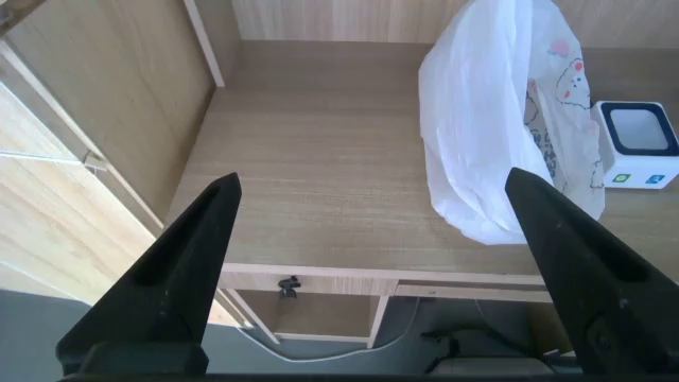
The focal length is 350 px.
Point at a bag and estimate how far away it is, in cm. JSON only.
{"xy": [493, 117], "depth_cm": 35.3}
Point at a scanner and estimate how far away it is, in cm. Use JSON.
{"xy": [637, 143], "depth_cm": 44.6}
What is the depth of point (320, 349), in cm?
98.7
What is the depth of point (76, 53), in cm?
32.8
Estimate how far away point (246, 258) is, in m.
0.41
